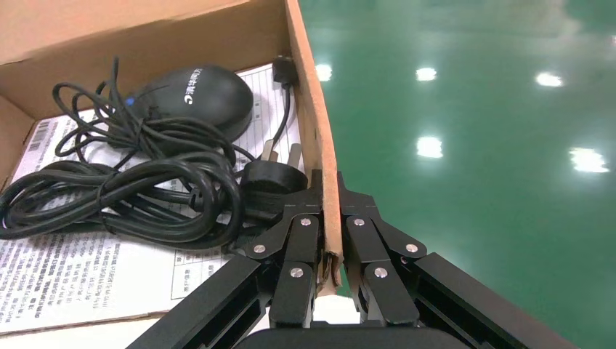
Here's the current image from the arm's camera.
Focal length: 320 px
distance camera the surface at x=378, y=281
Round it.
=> 8 centimetres
